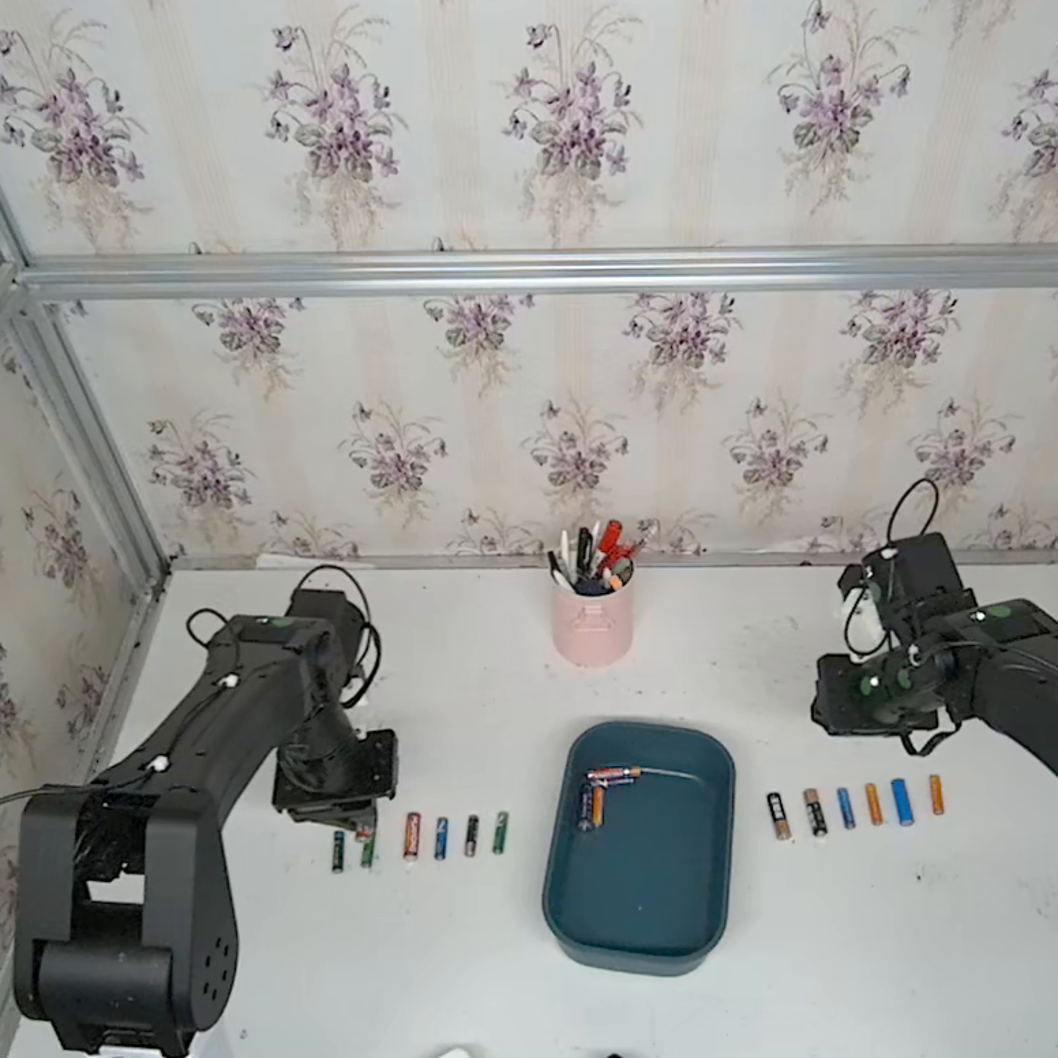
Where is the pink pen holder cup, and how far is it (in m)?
(591, 634), 1.093 m
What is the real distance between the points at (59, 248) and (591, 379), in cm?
53.1
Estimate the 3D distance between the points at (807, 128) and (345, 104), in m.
0.413
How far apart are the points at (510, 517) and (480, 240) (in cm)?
34.9
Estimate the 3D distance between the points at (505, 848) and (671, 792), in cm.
17.7
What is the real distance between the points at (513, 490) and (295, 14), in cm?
52.4
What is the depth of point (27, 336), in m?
0.986
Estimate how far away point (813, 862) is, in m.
0.972
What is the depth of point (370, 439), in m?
1.137
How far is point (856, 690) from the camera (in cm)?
81.1
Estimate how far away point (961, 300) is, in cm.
102.8
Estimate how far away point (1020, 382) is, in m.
1.092
